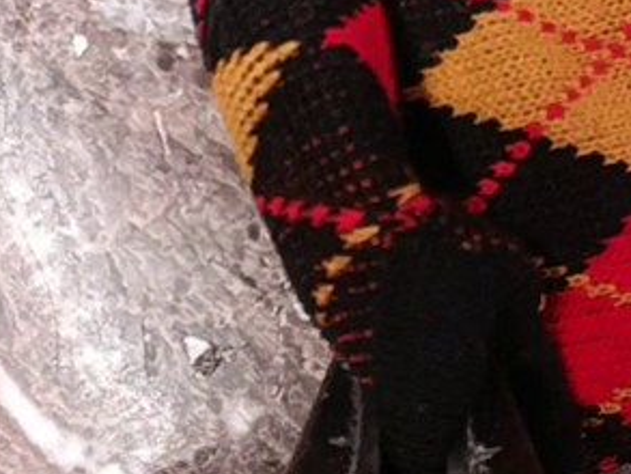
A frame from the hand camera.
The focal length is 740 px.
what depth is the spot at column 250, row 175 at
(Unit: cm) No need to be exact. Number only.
8

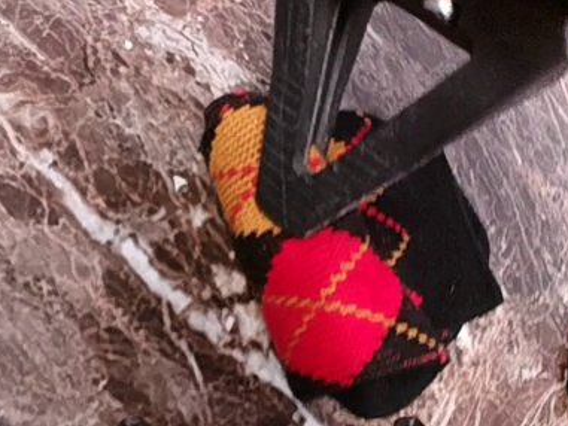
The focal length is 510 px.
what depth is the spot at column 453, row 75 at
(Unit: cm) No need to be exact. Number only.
9

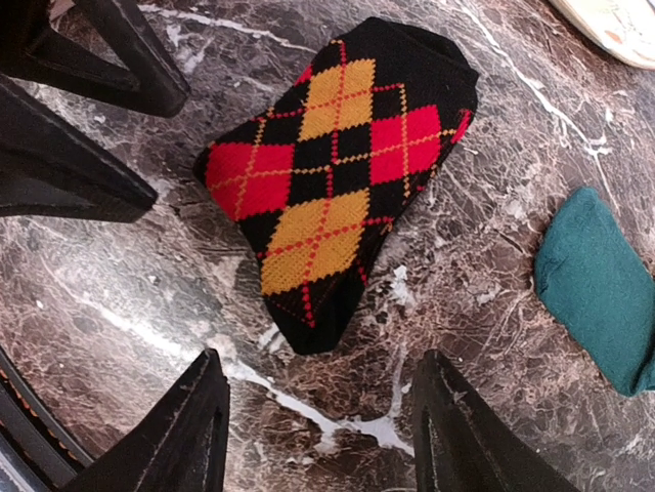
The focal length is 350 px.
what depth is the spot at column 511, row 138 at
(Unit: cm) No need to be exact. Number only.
17

